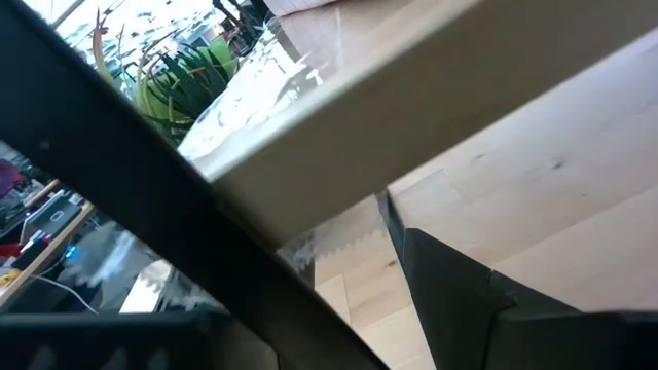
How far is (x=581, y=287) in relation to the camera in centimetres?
14.0

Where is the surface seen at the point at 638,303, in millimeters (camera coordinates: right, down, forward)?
(117, 44, 125)

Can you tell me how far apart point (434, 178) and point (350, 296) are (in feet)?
0.340

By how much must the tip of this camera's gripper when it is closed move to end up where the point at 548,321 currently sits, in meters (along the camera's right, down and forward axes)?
(0.021, 0.000, -0.063)

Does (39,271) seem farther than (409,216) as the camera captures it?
Yes

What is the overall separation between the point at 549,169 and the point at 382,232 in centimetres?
10.9

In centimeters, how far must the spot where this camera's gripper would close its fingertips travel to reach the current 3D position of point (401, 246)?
11.3

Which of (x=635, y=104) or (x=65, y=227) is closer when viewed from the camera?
(x=635, y=104)

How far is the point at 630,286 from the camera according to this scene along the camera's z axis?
0.131m

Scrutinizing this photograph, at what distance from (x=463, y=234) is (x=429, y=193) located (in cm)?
4.8

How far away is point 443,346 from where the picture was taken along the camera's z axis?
7.8cm

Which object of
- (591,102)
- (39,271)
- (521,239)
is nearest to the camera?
(521,239)

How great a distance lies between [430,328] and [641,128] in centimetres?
17.8

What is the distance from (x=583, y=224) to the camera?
15.8 centimetres

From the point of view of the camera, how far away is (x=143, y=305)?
0.358m

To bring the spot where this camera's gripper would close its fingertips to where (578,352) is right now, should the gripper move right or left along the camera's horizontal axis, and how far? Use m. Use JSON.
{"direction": "right", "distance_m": 0.021}

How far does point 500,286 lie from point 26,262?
2.115m

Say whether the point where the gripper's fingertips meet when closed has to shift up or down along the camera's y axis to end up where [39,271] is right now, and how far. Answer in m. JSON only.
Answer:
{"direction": "down", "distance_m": 0.377}

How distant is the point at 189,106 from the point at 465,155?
19.5 centimetres

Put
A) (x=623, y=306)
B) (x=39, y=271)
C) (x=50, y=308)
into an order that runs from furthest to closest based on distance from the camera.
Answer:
(x=50, y=308), (x=39, y=271), (x=623, y=306)

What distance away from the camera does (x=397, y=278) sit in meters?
0.199

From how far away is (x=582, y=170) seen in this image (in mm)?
178

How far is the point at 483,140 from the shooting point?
0.241m

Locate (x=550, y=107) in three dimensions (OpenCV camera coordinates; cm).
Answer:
(14.9, -5.5, 22.4)

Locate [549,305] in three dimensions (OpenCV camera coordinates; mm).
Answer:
(39, 21, 59)

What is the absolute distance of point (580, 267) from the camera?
0.145 meters

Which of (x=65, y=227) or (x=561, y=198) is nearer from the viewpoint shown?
(x=561, y=198)
